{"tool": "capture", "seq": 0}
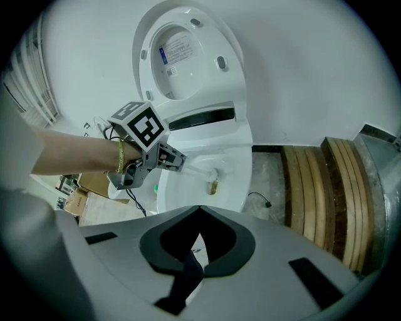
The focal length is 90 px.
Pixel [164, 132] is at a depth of 17.6 cm.
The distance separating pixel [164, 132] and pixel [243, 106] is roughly 26.9 cm.
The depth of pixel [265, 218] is 47.0 cm.
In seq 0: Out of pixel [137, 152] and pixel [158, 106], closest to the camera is pixel [137, 152].
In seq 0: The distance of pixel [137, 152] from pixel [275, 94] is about 61.8 cm.
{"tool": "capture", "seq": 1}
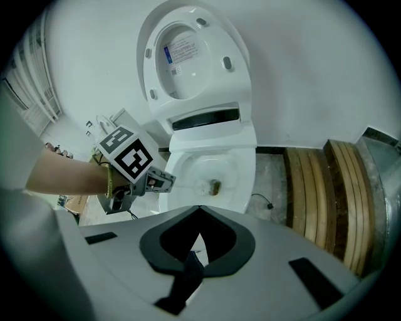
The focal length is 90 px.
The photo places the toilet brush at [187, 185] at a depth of 50.7 cm.
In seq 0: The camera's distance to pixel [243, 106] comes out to 27.6 cm.
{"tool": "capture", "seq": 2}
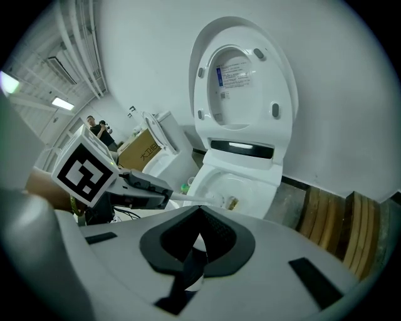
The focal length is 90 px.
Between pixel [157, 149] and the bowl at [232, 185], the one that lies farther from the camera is pixel [157, 149].
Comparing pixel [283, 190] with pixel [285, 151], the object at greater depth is pixel [283, 190].
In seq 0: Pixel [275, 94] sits 34.3 cm from the camera.
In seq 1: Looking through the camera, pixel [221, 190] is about 53.4 cm away.
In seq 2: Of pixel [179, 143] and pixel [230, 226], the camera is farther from pixel [179, 143].
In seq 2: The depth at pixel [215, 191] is 59.7 cm.
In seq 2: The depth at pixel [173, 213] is 8.4 cm.
